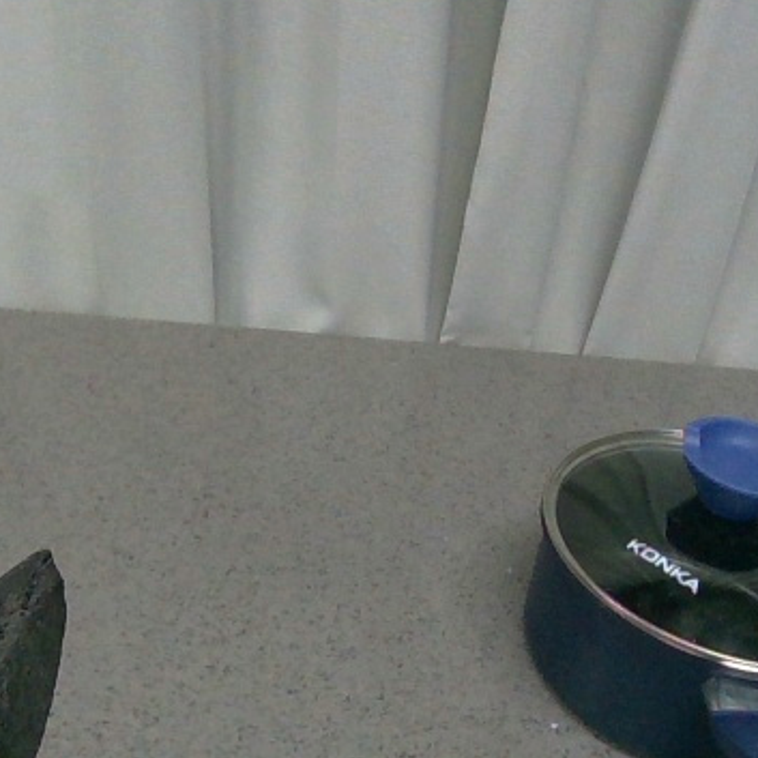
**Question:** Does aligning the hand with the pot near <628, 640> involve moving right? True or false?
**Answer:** true

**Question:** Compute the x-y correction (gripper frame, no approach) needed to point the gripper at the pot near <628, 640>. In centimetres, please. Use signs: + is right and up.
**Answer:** 11.7, -19.8

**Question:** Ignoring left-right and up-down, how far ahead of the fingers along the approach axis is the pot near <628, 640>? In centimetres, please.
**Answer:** 19.6

